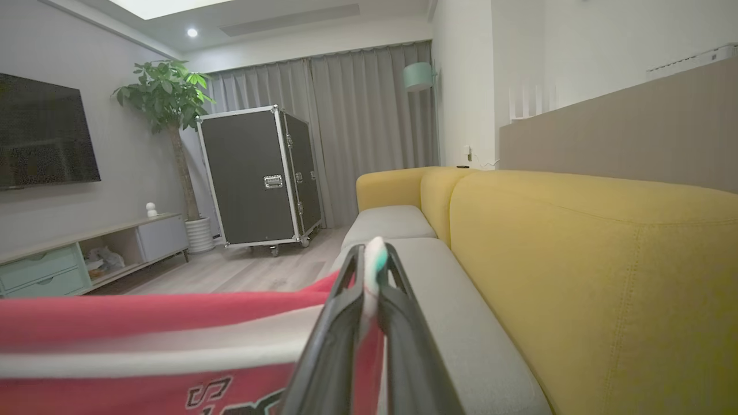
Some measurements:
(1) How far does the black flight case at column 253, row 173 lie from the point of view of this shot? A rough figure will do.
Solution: roughly 2.4 m
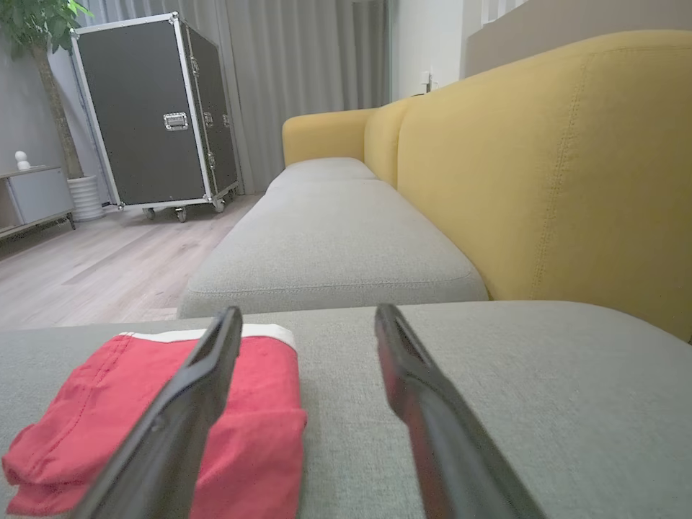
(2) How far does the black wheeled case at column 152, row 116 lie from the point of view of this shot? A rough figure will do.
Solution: roughly 2.3 m
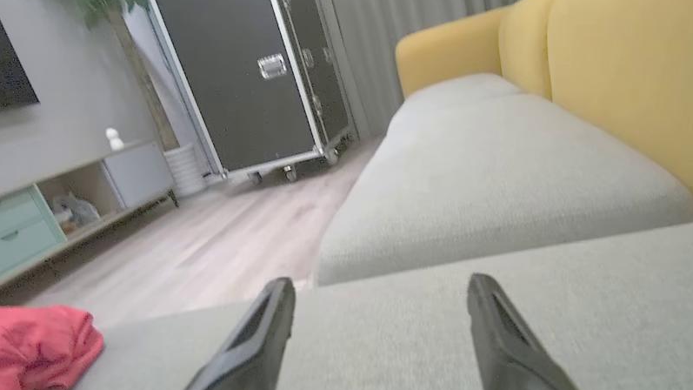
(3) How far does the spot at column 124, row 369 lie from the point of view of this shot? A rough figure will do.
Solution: roughly 0.4 m
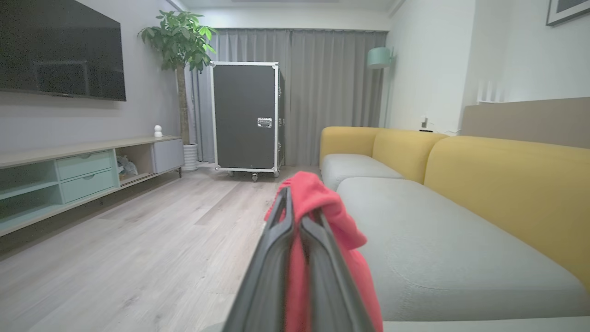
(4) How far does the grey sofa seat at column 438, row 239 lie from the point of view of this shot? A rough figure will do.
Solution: roughly 0.7 m
